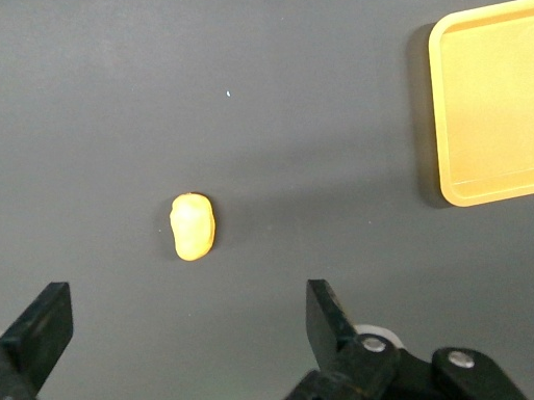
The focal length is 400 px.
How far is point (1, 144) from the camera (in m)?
0.56
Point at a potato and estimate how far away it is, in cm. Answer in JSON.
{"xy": [194, 228], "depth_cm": 53.4}
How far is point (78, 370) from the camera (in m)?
0.64
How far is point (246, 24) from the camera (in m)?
0.54
